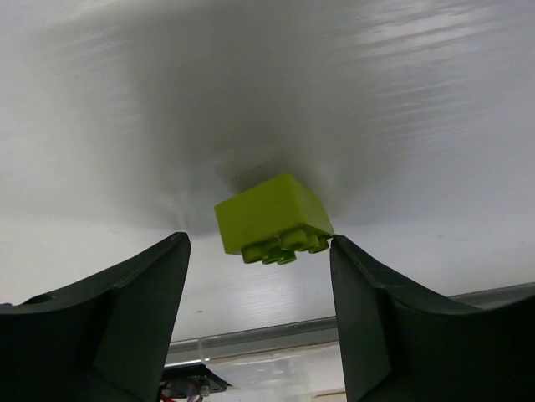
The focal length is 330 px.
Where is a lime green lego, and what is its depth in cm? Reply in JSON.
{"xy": [277, 219], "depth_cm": 12.1}
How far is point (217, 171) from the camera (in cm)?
13.0
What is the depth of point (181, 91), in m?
0.104
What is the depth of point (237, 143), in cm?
12.0
